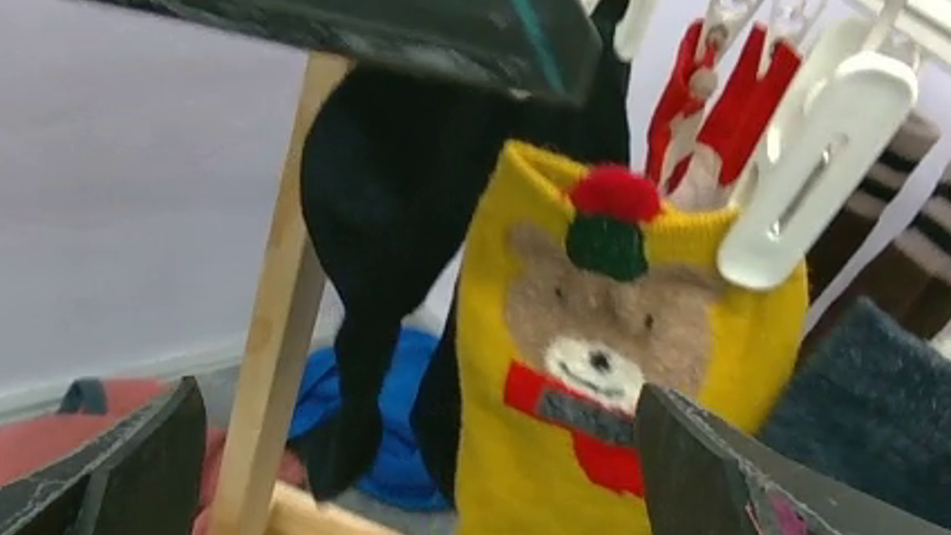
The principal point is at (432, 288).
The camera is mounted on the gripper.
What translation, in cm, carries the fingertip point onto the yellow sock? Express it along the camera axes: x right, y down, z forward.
[3.9, -1.9, 5.5]
